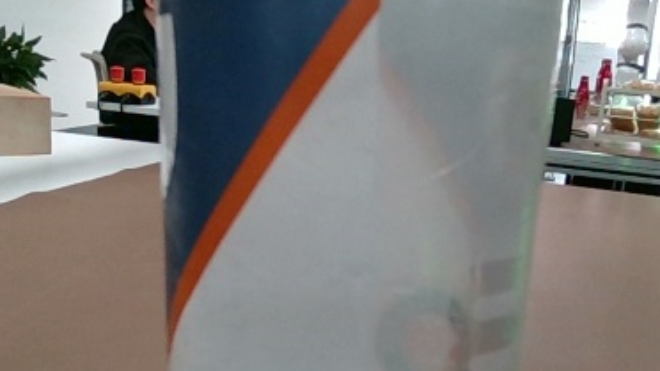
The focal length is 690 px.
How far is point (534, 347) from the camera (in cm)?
47.4
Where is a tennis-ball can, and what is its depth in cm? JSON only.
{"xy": [359, 34], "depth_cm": 8.6}
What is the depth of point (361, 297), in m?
0.094
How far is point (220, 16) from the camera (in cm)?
8.9
